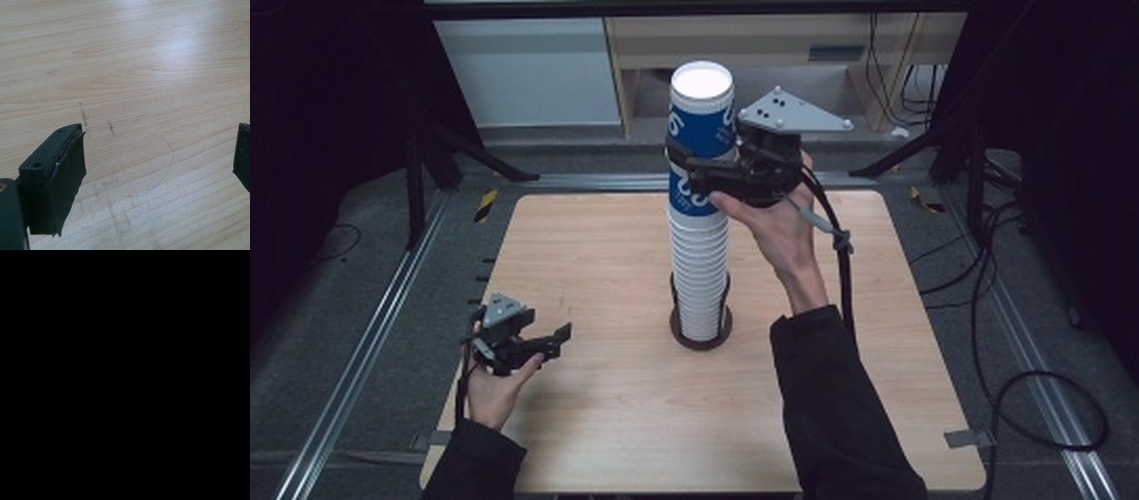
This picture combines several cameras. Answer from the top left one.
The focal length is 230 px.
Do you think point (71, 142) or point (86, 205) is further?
point (86, 205)

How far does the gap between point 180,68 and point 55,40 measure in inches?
6.00

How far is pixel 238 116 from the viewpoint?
8.23 inches

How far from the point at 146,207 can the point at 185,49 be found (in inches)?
7.70

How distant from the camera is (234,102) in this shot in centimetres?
21.9

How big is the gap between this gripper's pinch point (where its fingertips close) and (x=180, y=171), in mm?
75

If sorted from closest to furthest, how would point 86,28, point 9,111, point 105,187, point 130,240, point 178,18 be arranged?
point 130,240 < point 105,187 < point 9,111 < point 86,28 < point 178,18

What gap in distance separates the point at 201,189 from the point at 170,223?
3.6cm

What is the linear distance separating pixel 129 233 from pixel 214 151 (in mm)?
95

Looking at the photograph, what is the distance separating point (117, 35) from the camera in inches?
11.20

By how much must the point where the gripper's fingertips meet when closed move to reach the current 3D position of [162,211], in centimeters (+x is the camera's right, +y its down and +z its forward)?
(1.0, 5.4, 4.5)

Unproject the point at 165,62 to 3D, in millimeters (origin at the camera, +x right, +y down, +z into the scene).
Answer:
(45, -70, 253)

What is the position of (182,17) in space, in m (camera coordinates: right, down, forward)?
(0.082, -0.153, 0.315)

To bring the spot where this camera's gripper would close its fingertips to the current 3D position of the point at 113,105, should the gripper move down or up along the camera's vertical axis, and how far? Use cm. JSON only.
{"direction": "up", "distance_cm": 2.5}

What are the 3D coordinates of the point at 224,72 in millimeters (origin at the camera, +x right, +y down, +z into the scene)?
(111, -59, 246)

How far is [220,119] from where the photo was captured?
0.21 meters

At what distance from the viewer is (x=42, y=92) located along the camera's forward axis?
222mm

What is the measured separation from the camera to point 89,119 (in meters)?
0.20

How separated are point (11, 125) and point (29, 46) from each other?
11.4 cm

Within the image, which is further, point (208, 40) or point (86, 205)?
point (208, 40)

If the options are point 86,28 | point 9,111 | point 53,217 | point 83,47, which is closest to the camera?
point 53,217

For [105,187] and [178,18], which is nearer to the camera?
[105,187]

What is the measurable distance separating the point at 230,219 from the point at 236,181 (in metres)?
0.03

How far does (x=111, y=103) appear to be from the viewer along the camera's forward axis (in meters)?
0.21

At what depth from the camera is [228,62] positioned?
0.26 metres

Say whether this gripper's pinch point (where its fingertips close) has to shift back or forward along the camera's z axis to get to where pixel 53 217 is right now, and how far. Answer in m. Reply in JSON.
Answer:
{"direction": "back", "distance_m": 0.041}

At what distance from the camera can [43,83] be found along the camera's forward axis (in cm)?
22.9
